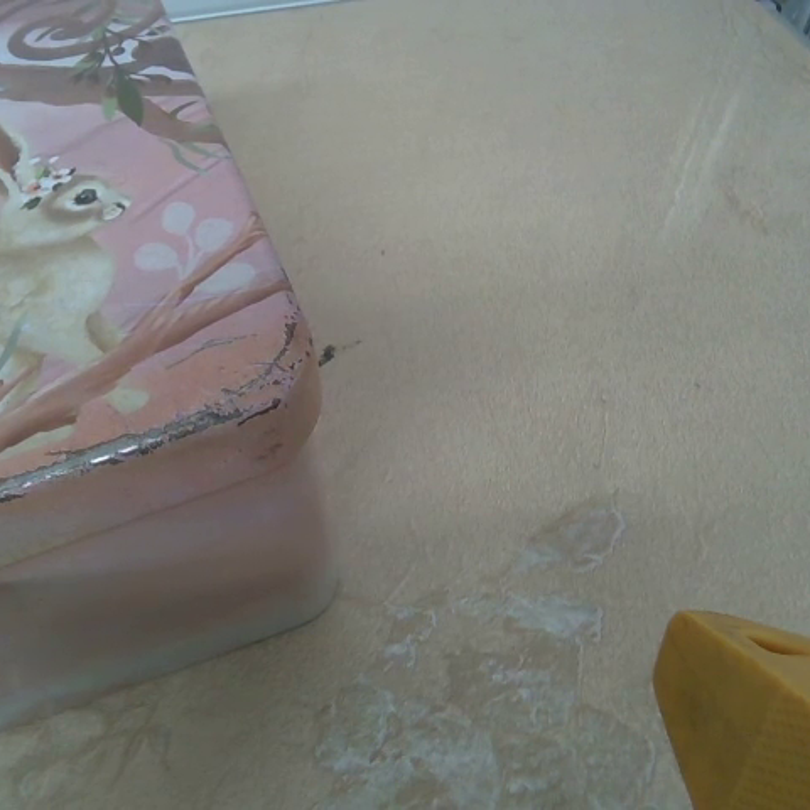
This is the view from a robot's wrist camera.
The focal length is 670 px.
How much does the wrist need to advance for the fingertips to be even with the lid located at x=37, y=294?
Around 3.2 centimetres forward.
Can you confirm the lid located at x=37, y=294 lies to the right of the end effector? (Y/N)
N.
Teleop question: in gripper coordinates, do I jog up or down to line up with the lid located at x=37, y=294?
It's up.
